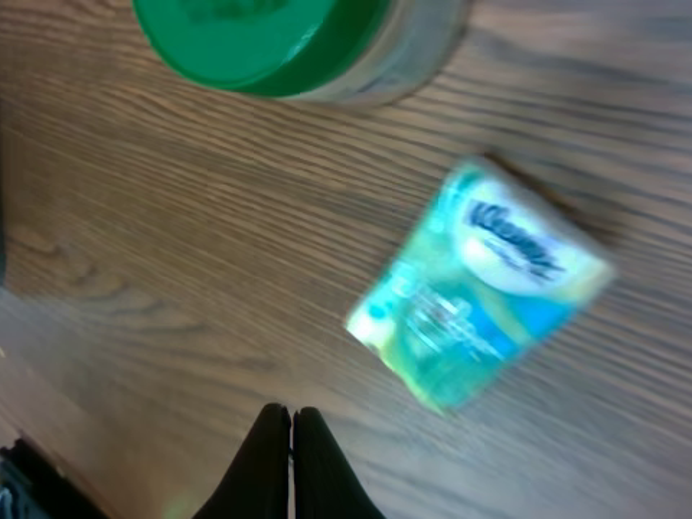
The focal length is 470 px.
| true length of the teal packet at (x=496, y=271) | 2.9 inches |
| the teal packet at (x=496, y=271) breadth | 2.0 inches |
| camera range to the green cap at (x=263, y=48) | 4.1 inches |
